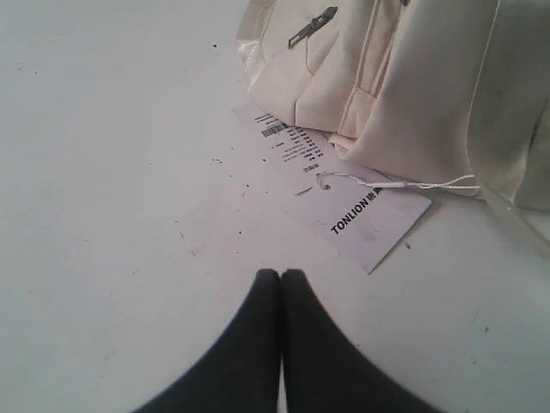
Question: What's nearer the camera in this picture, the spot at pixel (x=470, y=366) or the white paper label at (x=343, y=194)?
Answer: The spot at pixel (x=470, y=366), it seems.

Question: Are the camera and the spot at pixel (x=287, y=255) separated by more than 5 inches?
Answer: yes

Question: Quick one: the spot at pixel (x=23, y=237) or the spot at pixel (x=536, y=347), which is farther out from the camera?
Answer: The spot at pixel (x=23, y=237), it's more distant.

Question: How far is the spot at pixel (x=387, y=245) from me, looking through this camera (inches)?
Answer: Close to 9.3 inches.

